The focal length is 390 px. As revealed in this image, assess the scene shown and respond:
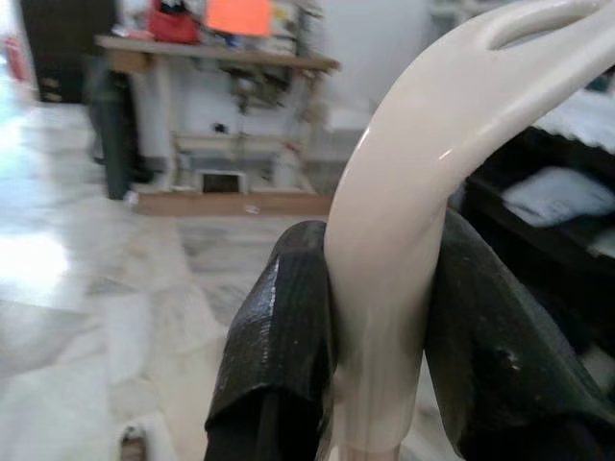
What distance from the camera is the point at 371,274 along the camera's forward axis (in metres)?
0.07

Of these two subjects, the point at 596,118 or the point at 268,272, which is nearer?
the point at 268,272

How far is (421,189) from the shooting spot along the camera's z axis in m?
0.06

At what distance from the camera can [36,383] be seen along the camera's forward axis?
36.56 inches

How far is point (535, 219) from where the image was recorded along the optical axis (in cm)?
106.9

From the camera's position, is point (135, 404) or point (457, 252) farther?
point (135, 404)

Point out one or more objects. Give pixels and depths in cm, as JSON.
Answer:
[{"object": "dustpan handle", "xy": [413, 221], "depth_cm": 6.1}]

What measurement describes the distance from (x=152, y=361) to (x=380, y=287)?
3.581 feet

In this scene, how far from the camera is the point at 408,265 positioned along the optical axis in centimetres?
6.5

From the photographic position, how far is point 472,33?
0.07 m

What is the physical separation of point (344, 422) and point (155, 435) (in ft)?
3.08

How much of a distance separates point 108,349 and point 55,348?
13.2 cm

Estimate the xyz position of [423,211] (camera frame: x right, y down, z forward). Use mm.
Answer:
(18, -2, 60)

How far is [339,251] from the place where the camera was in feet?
0.22

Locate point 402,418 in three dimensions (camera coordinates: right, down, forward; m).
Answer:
(0.024, 0.047, 0.095)

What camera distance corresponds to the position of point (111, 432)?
856 millimetres

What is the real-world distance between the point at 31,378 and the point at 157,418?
0.33 metres
